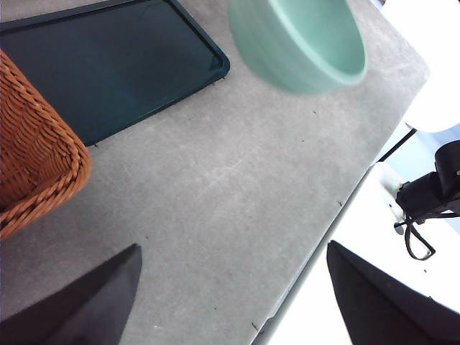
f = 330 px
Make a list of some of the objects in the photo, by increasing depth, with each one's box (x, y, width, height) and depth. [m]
- brown wicker basket: [0, 50, 91, 189]; 0.280 m
- dark green tray: [0, 0, 230, 145]; 0.386 m

